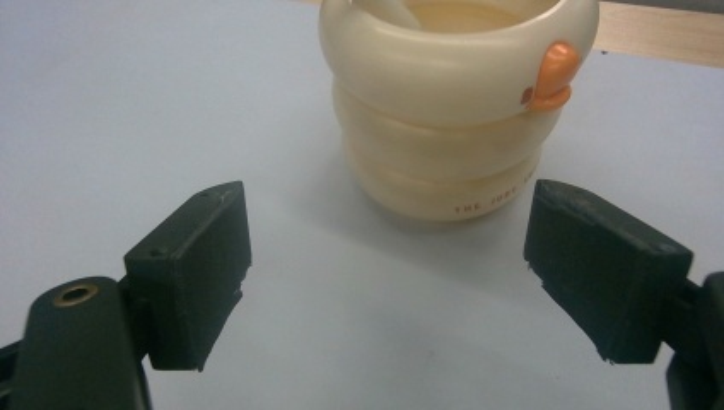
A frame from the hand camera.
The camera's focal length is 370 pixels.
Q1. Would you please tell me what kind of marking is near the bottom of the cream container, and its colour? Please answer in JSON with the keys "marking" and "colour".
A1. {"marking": "printed lettering", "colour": "reddish brown"}

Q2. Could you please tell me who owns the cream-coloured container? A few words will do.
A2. Sorry, the photo can't show that.

Q3. How far is the cup at pixel (x=453, y=111) located from point (x=286, y=151)? Reply in plain English.
A3. Roughly 13.2 centimetres.

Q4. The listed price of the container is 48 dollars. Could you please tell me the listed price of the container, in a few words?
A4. 48 dollars

Q5. Is point (x=591, y=122) more remote from the camera than the cup at pixel (x=453, y=111)?
A5. yes

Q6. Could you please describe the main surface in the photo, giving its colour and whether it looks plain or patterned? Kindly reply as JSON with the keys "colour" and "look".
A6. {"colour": "pale bluish grey", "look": "plain"}

